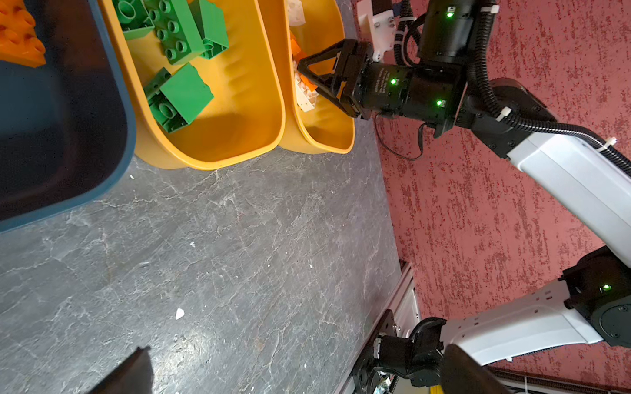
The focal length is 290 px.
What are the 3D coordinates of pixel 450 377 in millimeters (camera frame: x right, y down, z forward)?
(41, 52, 93)

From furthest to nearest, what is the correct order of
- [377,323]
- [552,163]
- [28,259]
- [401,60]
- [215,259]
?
[377,323]
[401,60]
[552,163]
[215,259]
[28,259]

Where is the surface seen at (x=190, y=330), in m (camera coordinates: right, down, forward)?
(-0.117, 0.117, 0.268)

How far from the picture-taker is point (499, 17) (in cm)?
63.4

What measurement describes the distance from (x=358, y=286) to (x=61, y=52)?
1.724ft

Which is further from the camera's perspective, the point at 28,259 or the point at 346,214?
the point at 346,214

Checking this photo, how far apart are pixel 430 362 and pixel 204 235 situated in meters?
0.422

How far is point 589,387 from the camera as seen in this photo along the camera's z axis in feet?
2.348

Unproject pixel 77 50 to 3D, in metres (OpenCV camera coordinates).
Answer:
(-0.157, -0.090, 0.182)

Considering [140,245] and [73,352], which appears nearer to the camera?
[73,352]

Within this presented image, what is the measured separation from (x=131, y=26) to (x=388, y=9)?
0.994 ft

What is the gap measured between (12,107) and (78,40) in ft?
0.192

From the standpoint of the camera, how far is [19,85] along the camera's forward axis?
0.589 ft

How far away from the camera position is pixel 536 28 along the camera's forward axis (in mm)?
611

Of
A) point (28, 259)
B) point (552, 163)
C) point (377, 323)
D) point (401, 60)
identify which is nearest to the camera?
point (28, 259)

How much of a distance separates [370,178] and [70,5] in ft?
1.927

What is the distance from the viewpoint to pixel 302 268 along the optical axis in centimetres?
42.5

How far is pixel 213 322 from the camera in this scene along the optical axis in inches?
11.39

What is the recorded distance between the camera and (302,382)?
0.395 metres

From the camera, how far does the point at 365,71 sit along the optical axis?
0.369 m

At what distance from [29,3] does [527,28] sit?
78.1cm

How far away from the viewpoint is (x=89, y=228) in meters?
0.208
